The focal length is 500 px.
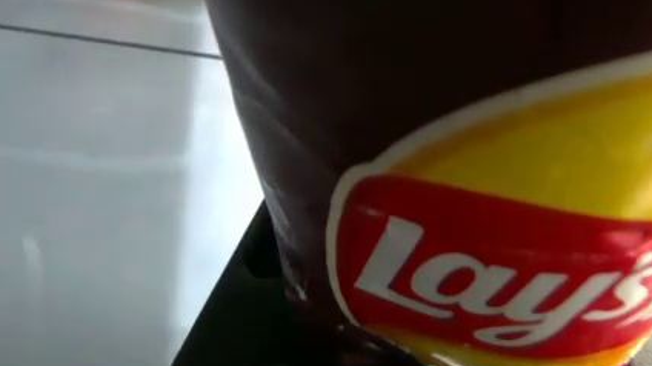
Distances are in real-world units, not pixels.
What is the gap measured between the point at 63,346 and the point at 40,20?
0.826 feet

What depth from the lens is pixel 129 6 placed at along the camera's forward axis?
40.6 centimetres

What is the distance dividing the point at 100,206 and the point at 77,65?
127 millimetres

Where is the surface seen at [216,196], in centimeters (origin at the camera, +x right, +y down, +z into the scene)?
(-5.7, 0.7, 28.2)

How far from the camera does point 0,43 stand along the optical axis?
0.341 meters

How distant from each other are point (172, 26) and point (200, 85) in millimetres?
77

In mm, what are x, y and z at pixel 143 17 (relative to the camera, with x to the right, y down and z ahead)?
(-137, -127, 399)

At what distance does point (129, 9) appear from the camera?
0.402 m

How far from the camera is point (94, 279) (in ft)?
0.769

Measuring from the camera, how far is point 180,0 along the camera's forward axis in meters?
0.429

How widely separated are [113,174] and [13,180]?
4.3 centimetres

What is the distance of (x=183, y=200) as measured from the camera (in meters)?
0.276

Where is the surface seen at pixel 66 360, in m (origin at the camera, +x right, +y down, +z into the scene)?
(-0.097, 0.067, 0.208)

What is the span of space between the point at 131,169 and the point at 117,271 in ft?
0.216

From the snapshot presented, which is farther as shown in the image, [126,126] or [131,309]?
[126,126]

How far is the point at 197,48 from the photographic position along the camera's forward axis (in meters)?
0.383

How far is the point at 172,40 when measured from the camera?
0.384 m

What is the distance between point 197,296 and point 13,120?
0.152m

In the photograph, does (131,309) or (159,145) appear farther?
(159,145)

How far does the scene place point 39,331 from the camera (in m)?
0.214
